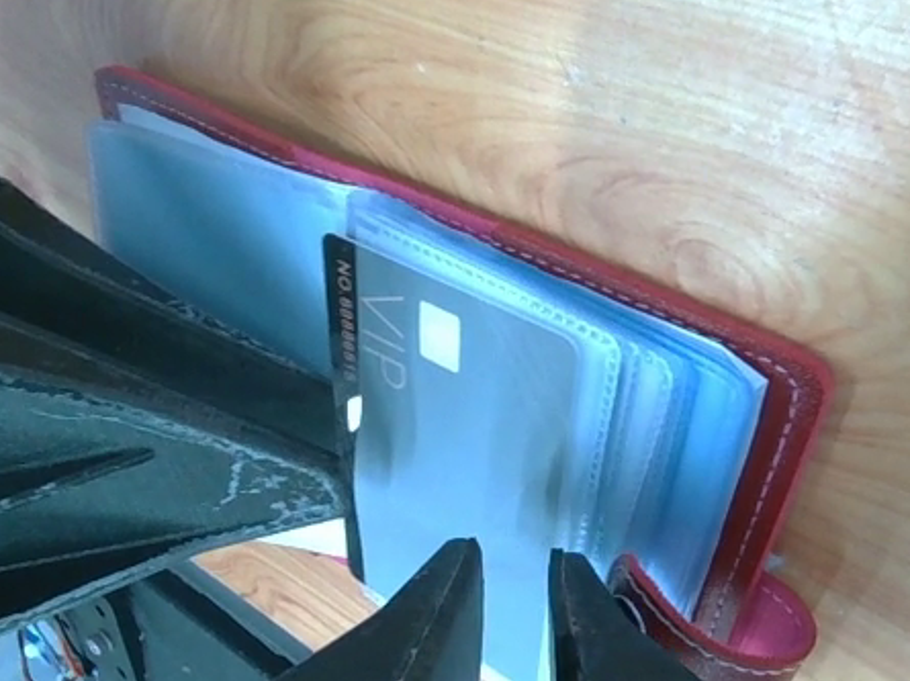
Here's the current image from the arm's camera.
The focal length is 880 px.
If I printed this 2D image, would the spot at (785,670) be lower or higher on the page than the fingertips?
lower
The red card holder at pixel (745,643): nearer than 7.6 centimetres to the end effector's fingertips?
yes
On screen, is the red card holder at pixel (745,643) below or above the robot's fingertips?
below
